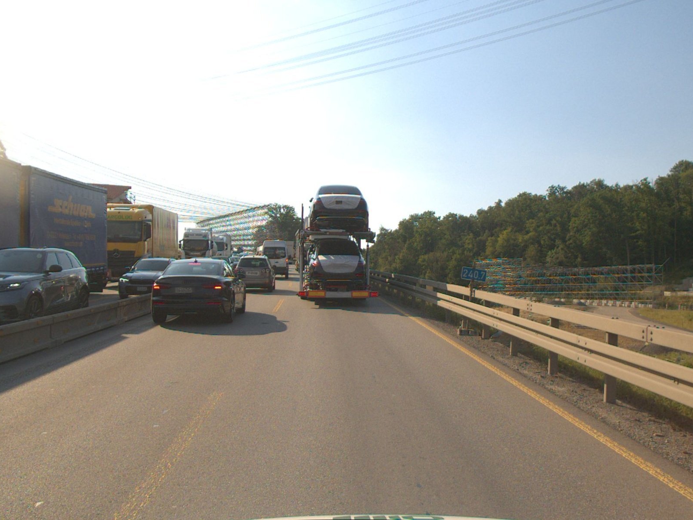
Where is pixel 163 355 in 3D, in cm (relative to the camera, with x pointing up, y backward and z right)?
(-142, -1097, -286)

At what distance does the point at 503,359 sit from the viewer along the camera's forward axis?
450 inches

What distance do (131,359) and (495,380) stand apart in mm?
5378

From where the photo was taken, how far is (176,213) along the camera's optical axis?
42522 millimetres

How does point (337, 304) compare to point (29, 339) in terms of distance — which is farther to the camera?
point (337, 304)

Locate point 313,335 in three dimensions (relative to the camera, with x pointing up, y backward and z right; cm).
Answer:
(-144, -1408, -67)

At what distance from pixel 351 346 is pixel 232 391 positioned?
443 cm

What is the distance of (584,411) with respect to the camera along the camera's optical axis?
7.34 m

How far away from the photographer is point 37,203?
20941 millimetres

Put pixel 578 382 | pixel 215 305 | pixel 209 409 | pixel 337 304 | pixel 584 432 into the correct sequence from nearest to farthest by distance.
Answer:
1. pixel 584 432
2. pixel 209 409
3. pixel 578 382
4. pixel 215 305
5. pixel 337 304

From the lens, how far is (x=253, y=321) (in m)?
16.9

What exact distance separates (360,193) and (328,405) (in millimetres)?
14855

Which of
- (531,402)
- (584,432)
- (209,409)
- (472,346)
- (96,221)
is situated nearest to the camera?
(584,432)

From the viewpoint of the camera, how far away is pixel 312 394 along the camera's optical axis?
315 inches

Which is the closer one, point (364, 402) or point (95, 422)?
point (95, 422)

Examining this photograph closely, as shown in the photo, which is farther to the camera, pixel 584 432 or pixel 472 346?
pixel 472 346

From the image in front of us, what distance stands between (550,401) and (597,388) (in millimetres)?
1609

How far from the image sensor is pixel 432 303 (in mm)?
19608

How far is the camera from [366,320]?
17.3 m

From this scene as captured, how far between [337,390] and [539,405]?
2297mm

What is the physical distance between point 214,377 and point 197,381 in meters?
0.28

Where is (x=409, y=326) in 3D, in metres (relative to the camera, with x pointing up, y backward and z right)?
(-1.43, -15.66, 1.40)

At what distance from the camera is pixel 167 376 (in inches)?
356
